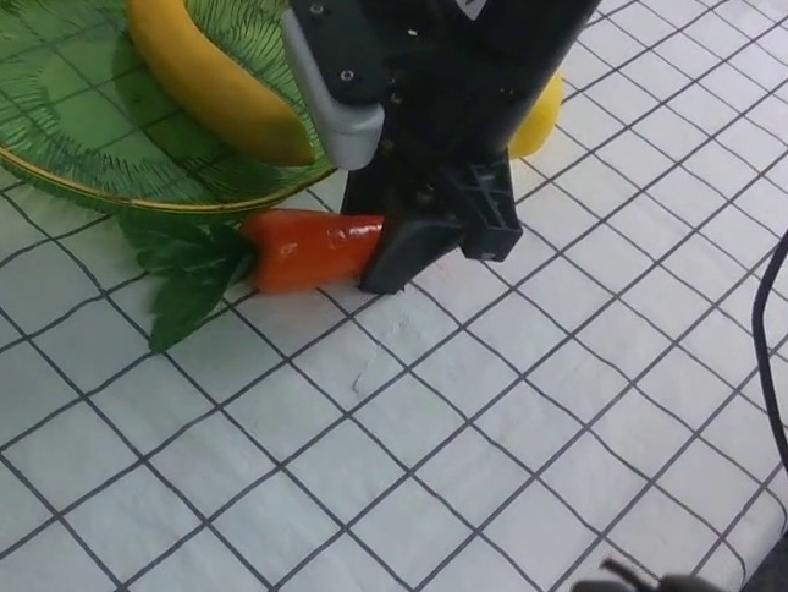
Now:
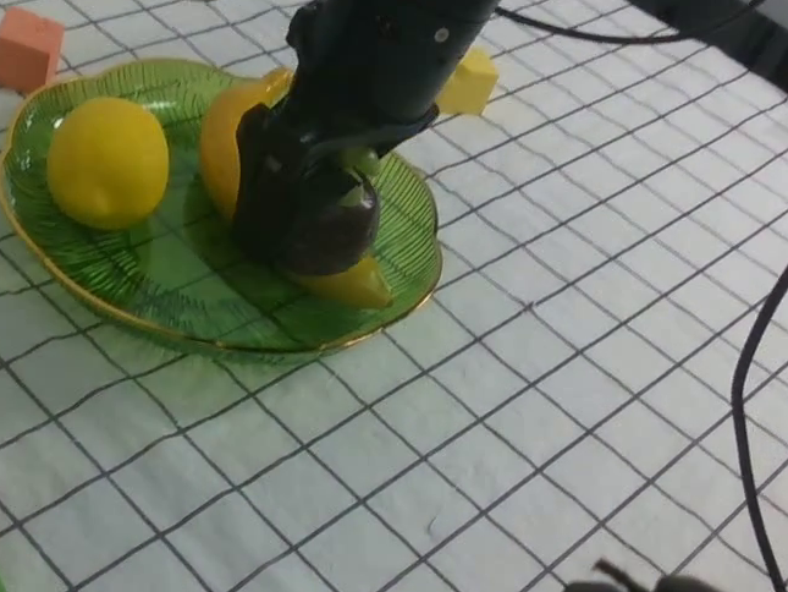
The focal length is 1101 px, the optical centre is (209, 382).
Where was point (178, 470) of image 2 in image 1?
[103, 333]
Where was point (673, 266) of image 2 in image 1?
[601, 122]
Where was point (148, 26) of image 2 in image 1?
out of view
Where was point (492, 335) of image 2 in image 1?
hidden
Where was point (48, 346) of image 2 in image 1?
out of view
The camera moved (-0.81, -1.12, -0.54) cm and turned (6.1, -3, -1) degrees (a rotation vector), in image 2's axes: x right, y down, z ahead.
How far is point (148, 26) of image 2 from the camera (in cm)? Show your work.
Same point in image 1: out of view, so can't triangulate
Depth ≈ 84.0 cm
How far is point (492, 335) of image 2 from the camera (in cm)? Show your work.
Same point in image 1: hidden, so can't triangulate
Depth ≈ 66.4 cm
